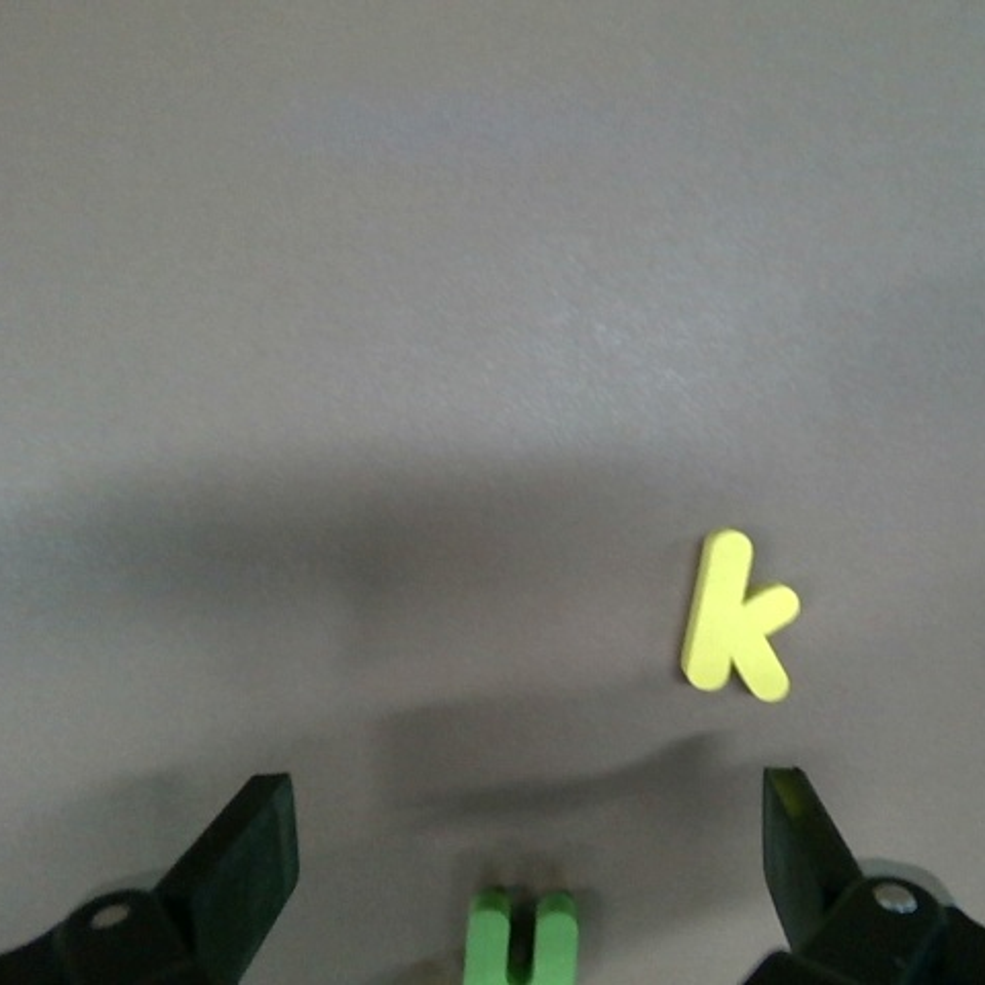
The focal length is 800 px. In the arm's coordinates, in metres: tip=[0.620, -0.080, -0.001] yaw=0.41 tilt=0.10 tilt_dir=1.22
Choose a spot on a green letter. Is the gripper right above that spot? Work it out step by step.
Green letter: pixel (555, 944)
Going straight down, the gripper lands at: (529, 774)
Gap right in the picture ≈ 0.005 m
Gap up in the picture ≈ -0.035 m
Picture right, in the arm's axes = (cos(yaw), sin(yaw)) = (cos(0.41), sin(0.41)) = (0.917, 0.399)
Picture up, in the arm's axes = (-sin(yaw), cos(yaw)) = (-0.399, 0.917)
Move = gap right × picture right + gap up × picture up = 0.005 × (0.917, 0.399) + (-0.035) × (-0.399, 0.917) = (0.019, -0.030) m
New position = tip + move = (0.620, -0.080) + (0.019, -0.030) = (0.639, -0.110) m
Distance to move = √(0.019² + (-0.030)²) = 0.036 m
Lined up (within 0.02 m)? 0.036 ≥ 0.02, so no
